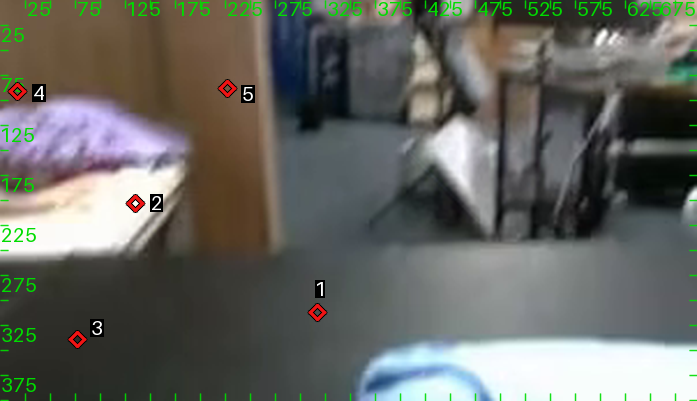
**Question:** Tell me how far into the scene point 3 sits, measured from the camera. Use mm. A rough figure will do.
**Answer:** 592 millimetres

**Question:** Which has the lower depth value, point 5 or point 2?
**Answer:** point 2

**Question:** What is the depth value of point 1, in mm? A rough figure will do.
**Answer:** 631 millimetres

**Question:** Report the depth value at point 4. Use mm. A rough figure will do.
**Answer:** 1406 millimetres

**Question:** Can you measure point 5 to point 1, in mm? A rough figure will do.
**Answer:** 651 millimetres

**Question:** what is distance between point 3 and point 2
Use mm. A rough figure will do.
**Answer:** 444 millimetres

